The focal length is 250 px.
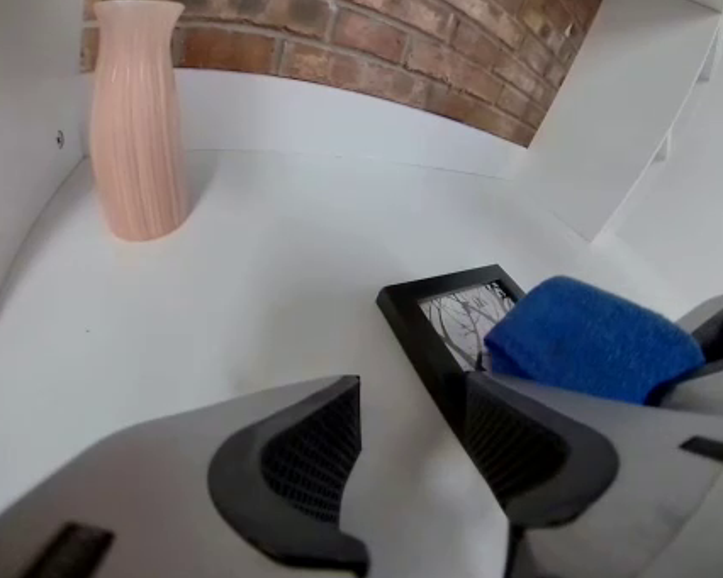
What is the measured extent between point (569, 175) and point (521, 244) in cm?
26.6

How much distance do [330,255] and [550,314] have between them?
0.134 metres

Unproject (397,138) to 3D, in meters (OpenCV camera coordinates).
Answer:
(0.045, -0.206, 0.309)

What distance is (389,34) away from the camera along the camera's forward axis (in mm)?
249

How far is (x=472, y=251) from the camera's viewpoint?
0.218 m

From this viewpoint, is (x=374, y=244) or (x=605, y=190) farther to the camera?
(x=605, y=190)

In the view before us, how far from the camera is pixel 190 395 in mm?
98

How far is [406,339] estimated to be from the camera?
0.132 meters

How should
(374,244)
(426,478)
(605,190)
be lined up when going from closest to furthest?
(426,478), (374,244), (605,190)

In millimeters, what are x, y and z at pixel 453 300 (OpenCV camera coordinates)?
(58, 9, 157)

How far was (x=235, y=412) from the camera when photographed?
8.1 centimetres

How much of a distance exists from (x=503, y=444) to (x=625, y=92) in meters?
0.561

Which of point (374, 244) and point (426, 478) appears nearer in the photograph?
point (426, 478)

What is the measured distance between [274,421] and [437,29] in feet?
1.567

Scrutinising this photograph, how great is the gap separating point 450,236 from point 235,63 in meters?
0.322

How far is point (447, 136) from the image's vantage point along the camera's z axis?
0.336 m

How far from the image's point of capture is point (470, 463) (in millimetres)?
101

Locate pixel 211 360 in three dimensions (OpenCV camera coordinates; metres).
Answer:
(-0.067, 0.033, 0.110)

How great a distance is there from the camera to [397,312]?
136 millimetres

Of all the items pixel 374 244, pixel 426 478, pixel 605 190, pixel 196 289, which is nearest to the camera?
pixel 426 478

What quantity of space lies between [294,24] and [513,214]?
39.1cm

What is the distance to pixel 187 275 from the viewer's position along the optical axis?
0.135 meters

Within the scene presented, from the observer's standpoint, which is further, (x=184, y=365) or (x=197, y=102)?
(x=197, y=102)
